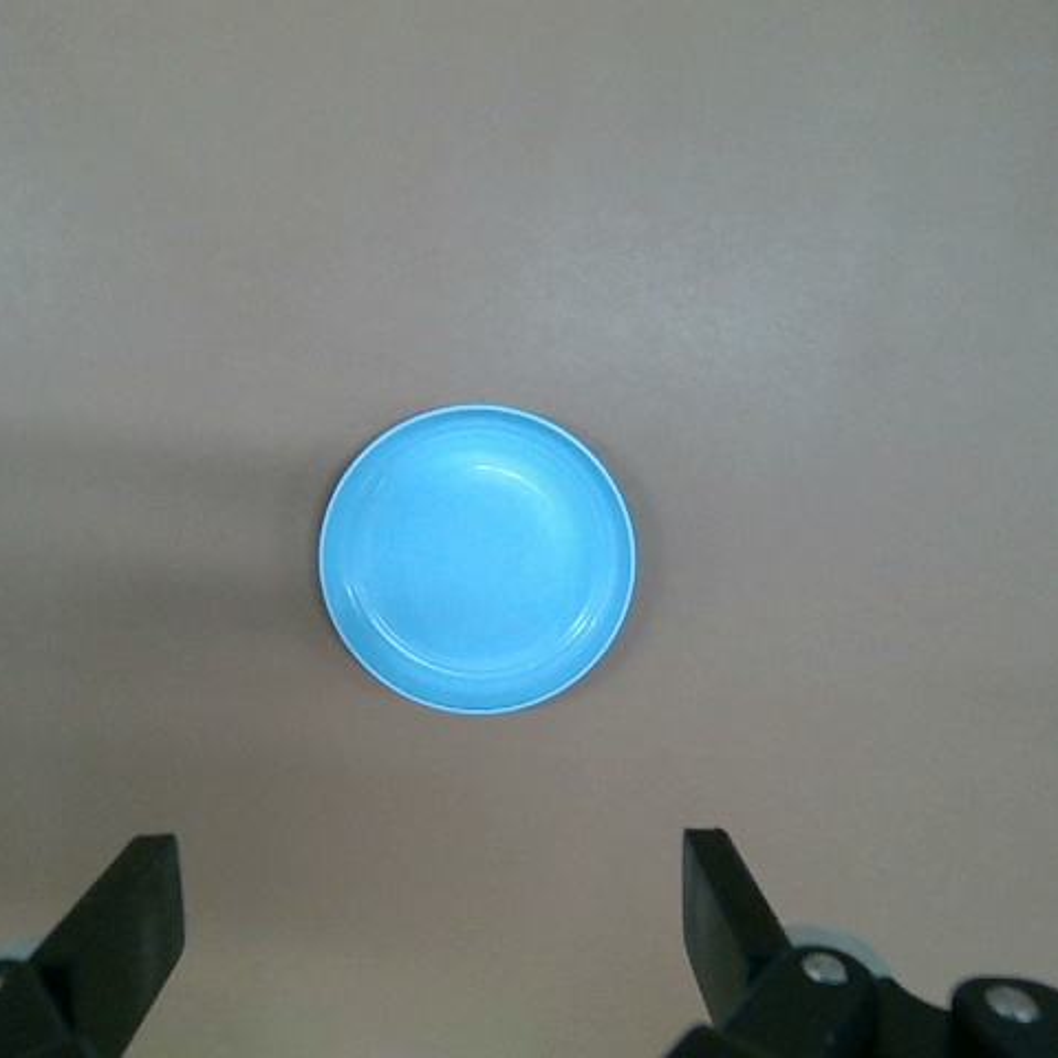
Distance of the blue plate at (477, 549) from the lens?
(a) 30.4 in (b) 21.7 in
b

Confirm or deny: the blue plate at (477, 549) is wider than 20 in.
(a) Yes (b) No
b

